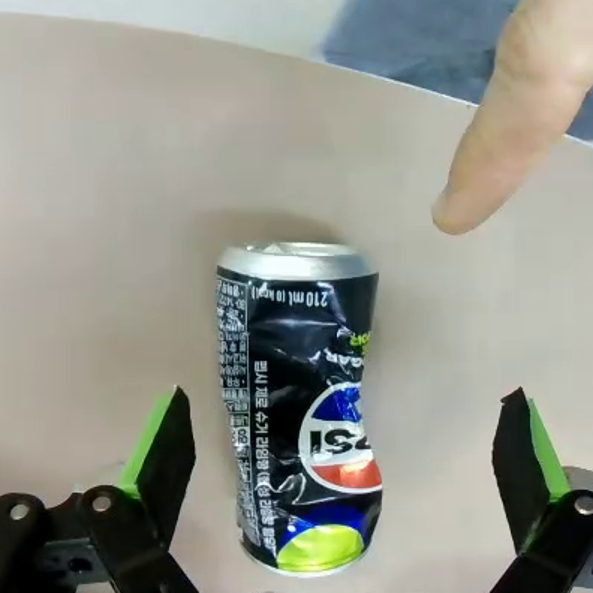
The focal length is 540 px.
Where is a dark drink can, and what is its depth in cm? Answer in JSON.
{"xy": [303, 357], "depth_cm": 16.1}
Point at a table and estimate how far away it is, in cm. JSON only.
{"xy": [12, 204], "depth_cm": 17.6}
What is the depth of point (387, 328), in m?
0.210
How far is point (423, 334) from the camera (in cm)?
21.3
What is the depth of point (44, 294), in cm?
18.4
